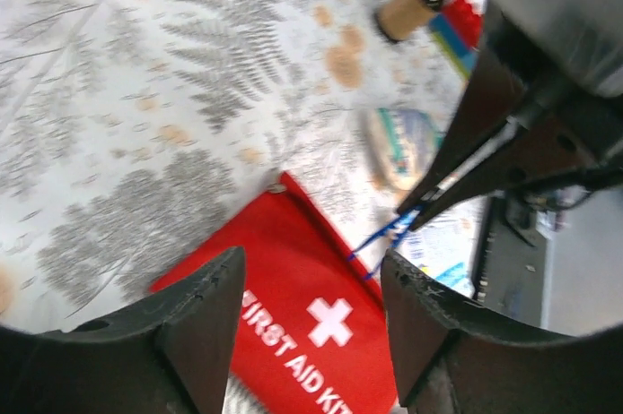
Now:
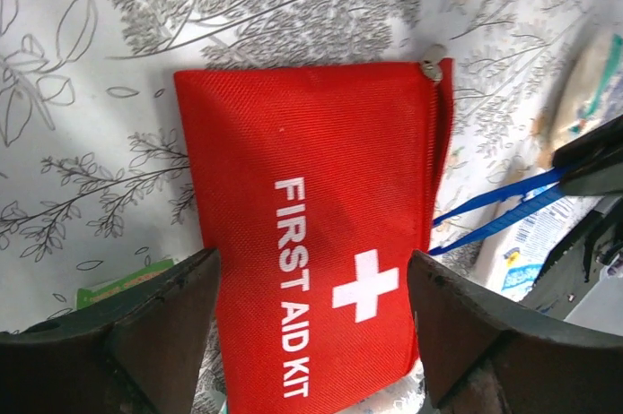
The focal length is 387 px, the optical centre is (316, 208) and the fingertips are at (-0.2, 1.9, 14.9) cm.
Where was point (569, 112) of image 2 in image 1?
[386, 163]
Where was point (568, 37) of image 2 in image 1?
[351, 126]
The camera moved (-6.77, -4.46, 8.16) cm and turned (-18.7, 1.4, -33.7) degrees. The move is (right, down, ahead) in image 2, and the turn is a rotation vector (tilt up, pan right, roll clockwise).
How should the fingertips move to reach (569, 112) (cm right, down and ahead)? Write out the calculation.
In image 1: (386, 163)
Lens distortion: small
Corrected for the turn = (386, 163) rotated by (18.7, -1.4, 33.7) degrees = (434, 83)
Disparity in x = 434 − 569 = -135 px
Pixels from centre = 434 − 316 = 118 px
Depth = (focal length × move right − pixels from centre × move ahead) ÷ disparity = (387 × (-6.77) − 118 × 8.16) ÷ (-135) = (-2619.99 − 962.88) ÷ (-135) = -3582.87 ÷ (-135) = 26.5 cm
Right of the camera ≈ 17.6 cm
Down from the camera ≈ -6.7 cm
Offset = (right, down, depth) − fingertips = (17.6, -6.7, 26.5) − (-0.2, 1.9, 14.9) = (17.8, -8.6, 11.6) cm
Would closing now pinch that exact spot? no
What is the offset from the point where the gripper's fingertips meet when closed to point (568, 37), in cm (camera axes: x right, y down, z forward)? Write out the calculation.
In image 1: (351, 126)
Lens distortion: small
Corrected for the turn = (351, 126) rotated by (18.7, -1.4, 33.7) degrees = (429, 24)
Disparity in x = 429 − 568 = -139 px
Pixels from centre = 429 − 316 = 113 px
Depth = (focal length × move right − pixels from centre × move ahead) ÷ disparity = (387 × (-6.77) − 113 × 8.16) ÷ (-139) = (-2619.99 − 922.08) ÷ (-139) = -3542.07 ÷ (-139) = 25.5 cm
Right of the camera ≈ 16.9 cm
Down from the camera ≈ -11.5 cm
Offset = (right, down, depth) − fingertips = (16.9, -11.5, 25.5) − (-0.2, 1.9, 14.9) = (17.1, -13.4, 10.6) cm
Would closing now pinch that exact spot? no
